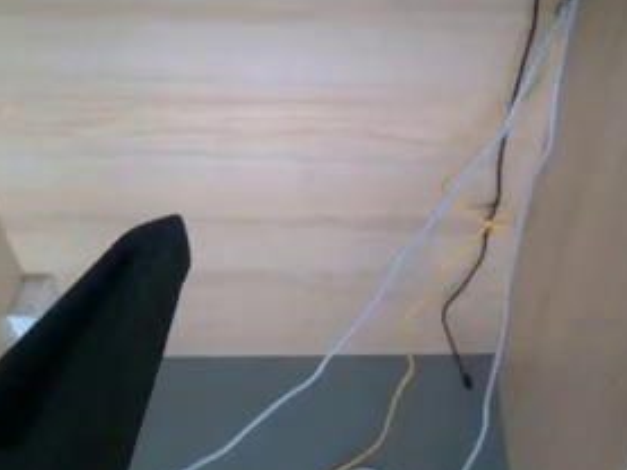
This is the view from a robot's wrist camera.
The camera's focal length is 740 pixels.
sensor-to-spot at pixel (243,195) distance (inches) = 43.3
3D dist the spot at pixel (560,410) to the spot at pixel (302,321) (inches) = 20.1
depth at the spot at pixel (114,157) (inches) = 42.1
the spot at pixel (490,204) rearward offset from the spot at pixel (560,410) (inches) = 6.9
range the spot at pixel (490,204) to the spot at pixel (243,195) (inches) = 13.7
